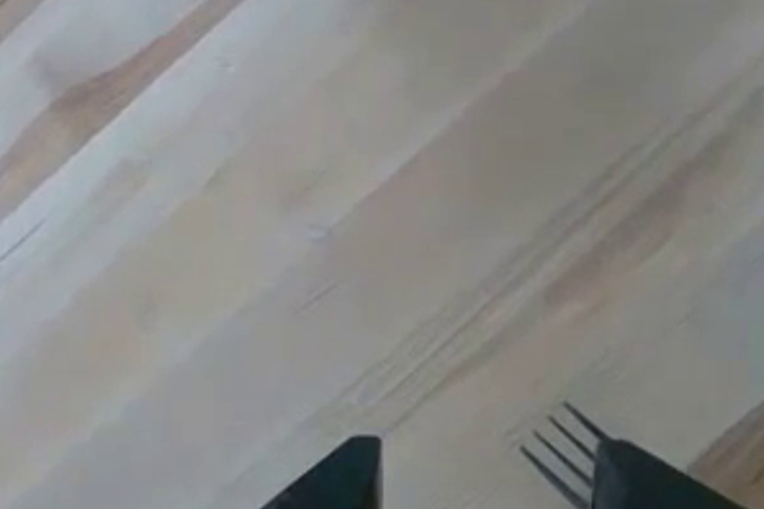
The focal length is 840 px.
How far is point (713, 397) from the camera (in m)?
0.267
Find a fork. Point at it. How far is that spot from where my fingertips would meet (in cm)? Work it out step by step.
Where the fingertips would meet: at (502, 481), depth ≈ 11.0 cm
Fork: at (564, 469), depth ≈ 27.5 cm
Forward = object depth - fingertip depth = 27.5 - 11.0 = 16.5 cm
Right of the fingertips ≈ 3.6 cm
Down from the fingertips ≈ 2.5 cm
Distance = sqrt(forward^2 + right^2 + down^2) = sqrt(16.5^2 + 3.6^2 + 2.5^2) = 17.1 cm
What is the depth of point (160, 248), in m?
0.306
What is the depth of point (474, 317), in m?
0.284
